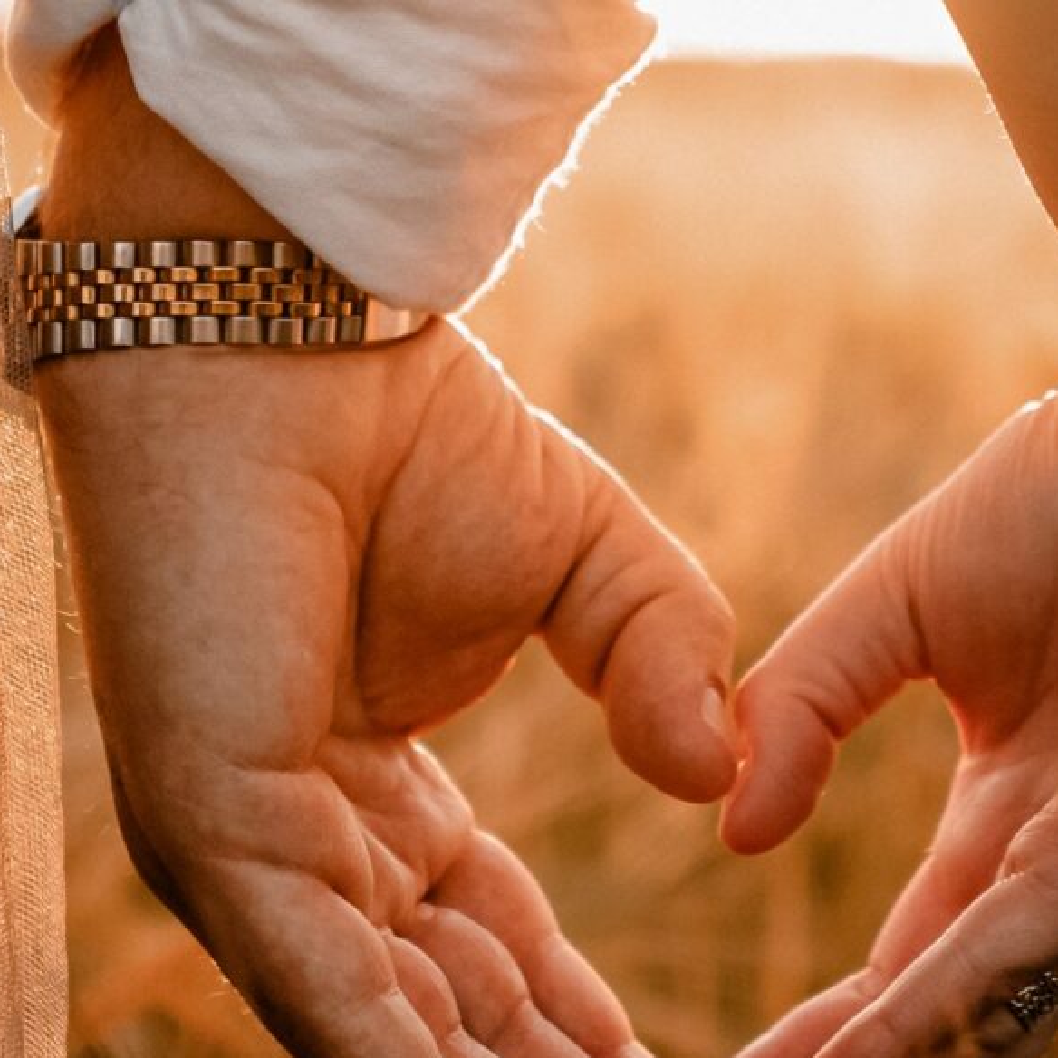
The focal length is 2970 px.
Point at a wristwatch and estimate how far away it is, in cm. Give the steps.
Pixel: (189, 294)
Edges: (20, 283), (432, 314)
Apparent span = √((432 - 20)² + (314 - 283)²) = 413 px
Actual span ≈ 6.3 cm
Distance from the camera = focal length × actual span / apparent span = 2970 × 6.3 / 413 = 45.3 cm
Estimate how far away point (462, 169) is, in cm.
44.8
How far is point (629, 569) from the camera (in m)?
0.526
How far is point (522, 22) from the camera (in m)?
0.437
